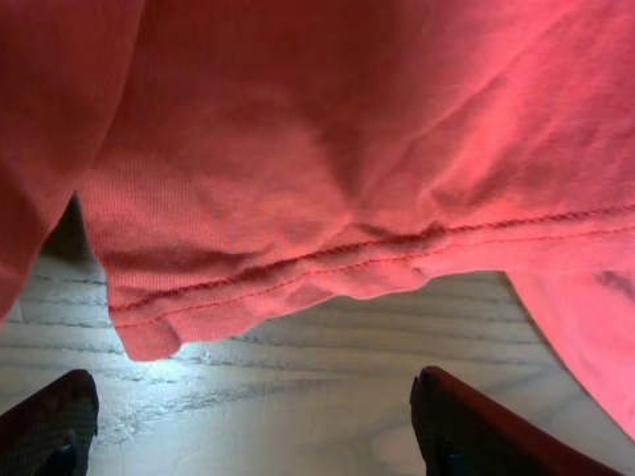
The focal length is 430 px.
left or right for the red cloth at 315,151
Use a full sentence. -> In the photo, the red cloth at 315,151 is found to the right of the gripper.
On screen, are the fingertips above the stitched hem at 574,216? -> No.
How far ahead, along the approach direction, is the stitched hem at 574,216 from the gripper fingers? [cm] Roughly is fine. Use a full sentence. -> To be level with the stitched hem at 574,216, the gripper must still advance 4 cm.
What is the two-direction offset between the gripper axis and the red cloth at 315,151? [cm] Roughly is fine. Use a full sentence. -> The gripper should go 2 cm to the right and 4 cm up.
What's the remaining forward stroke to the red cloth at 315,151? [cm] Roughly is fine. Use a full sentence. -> The forward distance from the fingertips along the tool axis to the red cloth at 315,151 is 4 cm.
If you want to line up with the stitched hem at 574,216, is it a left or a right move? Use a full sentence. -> Horizontally, the stitched hem at 574,216 is offset from the gripper to the right.
